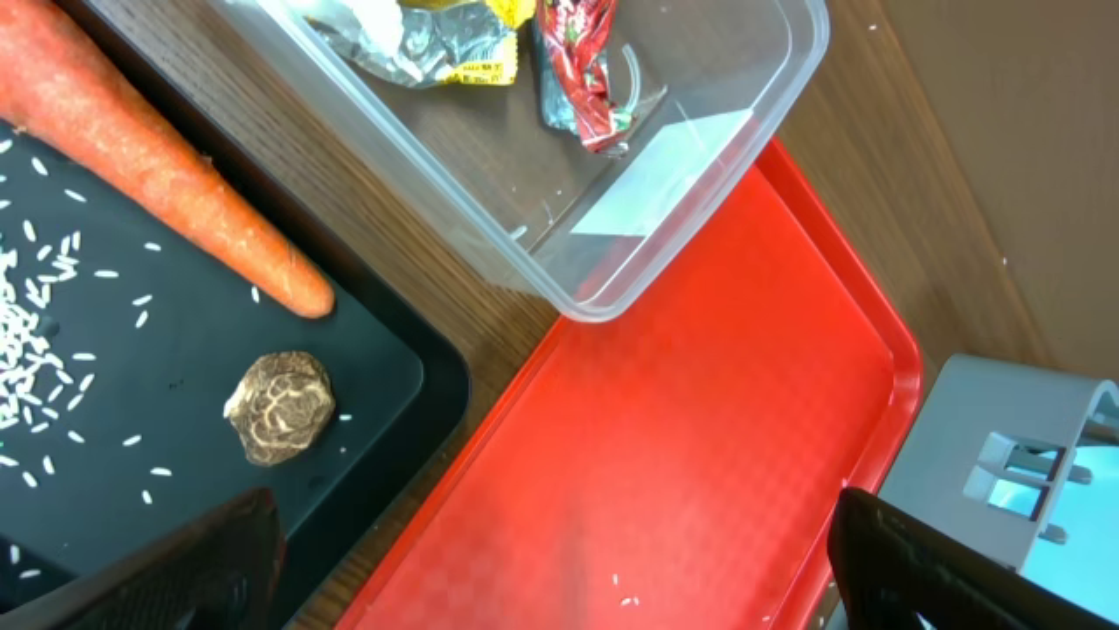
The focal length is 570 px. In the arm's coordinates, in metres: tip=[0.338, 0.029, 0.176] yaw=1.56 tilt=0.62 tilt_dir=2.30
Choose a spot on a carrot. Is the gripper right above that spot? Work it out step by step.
Carrot: pixel (72, 102)
Spot straight below the gripper: (368, 368)
Error right in the picture ≈ -0.096 m
Error up in the picture ≈ 0.095 m
Picture right, in the arm's axes = (cos(yaw), sin(yaw)) = (cos(1.56), sin(1.56)) = (0.011, 1.000)
Picture up, in the arm's axes = (-sin(yaw), cos(yaw)) = (-1.000, 0.011)
Move = error right * picture right + error up * picture up = -0.096 * (0.011, 1.000) + 0.095 * (-1.000, 0.011) = (-0.096, -0.095) m
Target = tip + move = (0.338, 0.029) + (-0.096, -0.095) = (0.242, -0.066) m
Length of the move = sqrt((-0.096)^2 + (-0.095)^2) = 0.135 m
Lined up (within 0.02 m)? 0.135 >= 0.02, so no
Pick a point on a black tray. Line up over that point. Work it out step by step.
Black tray: pixel (168, 366)
Spot straight below the gripper: (368, 368)
Error right in the picture ≈ -0.077 m
Error up in the picture ≈ 0.005 m
Picture right, in the arm's axes = (cos(yaw), sin(yaw)) = (cos(1.56), sin(1.56)) = (0.011, 1.000)
Picture up, in the arm's axes = (-sin(yaw), cos(yaw)) = (-1.000, 0.011)
Move = error right * picture right + error up * picture up = -0.077 * (0.011, 1.000) + 0.005 * (-1.000, 0.011) = (-0.006, -0.077) m
Target = tip + move = (0.338, 0.029) + (-0.006, -0.077) = (0.332, -0.048) m
Length of the move = sqrt((-0.006)^2 + (-0.077)^2) = 0.077 m
Lined up before the move (within 0.02 m)? 0.077 >= 0.02, so no
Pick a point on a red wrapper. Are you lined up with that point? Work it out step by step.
Red wrapper: pixel (572, 60)
Spot straight below the gripper: (368, 368)
Error right in the picture ≈ 0.094 m
Error up in the picture ≈ 0.151 m
Picture right, in the arm's axes = (cos(yaw), sin(yaw)) = (cos(1.56), sin(1.56)) = (0.011, 1.000)
Picture up, in the arm's axes = (-sin(yaw), cos(yaw)) = (-1.000, 0.011)
Move = error right * picture right + error up * picture up = 0.094 * (0.011, 1.000) + 0.151 * (-1.000, 0.011) = (-0.150, 0.096) m
Target = tip + move = (0.338, 0.029) + (-0.150, 0.096) = (0.188, 0.125) m
Length of the move = sqrt((-0.150)^2 + 0.096^2) = 0.178 m
Lined up (within 0.02 m)? 0.178 >= 0.02, so no
